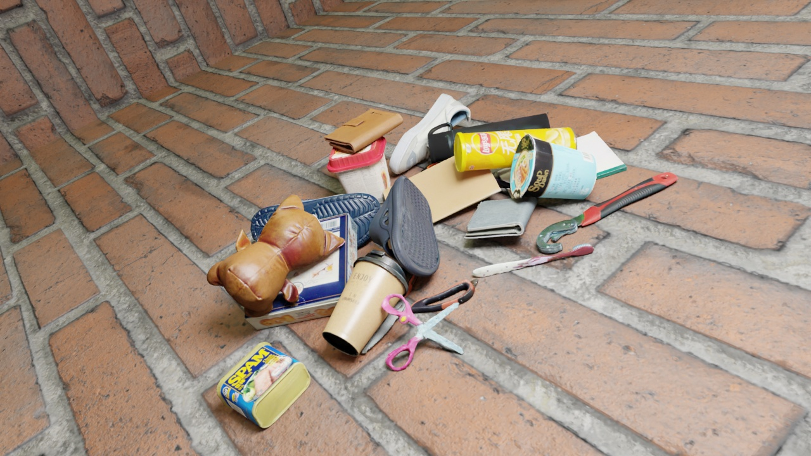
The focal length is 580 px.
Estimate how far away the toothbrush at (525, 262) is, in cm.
89.8
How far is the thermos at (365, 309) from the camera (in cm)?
85.5
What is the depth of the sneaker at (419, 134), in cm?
128.3
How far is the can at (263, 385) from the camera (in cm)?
81.3
